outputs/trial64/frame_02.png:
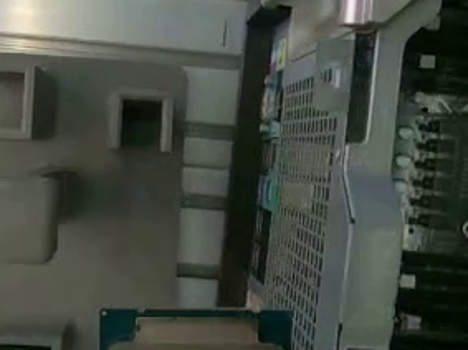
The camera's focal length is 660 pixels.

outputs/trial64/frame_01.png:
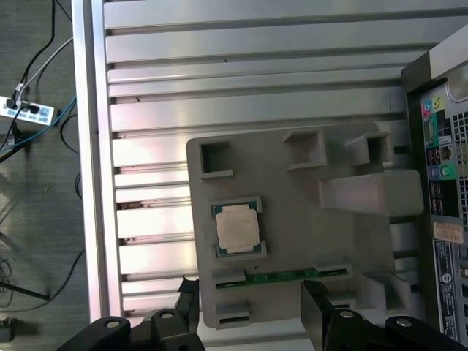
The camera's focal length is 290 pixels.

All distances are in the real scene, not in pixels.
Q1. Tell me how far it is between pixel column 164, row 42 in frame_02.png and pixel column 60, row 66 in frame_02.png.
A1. Roughly 0.060 meters.

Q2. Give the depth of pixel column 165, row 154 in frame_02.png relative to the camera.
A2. Roughly 0.362 meters.

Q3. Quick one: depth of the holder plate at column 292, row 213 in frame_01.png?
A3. Roughly 0.319 meters.

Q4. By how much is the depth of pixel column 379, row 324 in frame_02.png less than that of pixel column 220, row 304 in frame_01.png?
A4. 0.101 meters.

